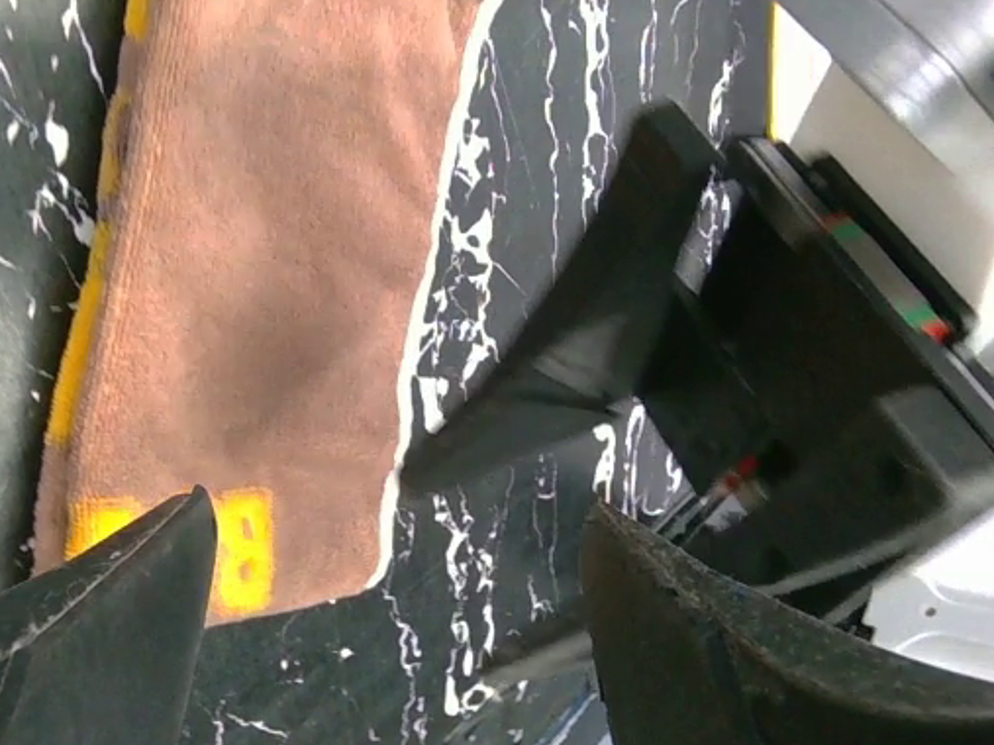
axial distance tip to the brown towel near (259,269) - 101 mm.
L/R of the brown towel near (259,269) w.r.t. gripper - Left.
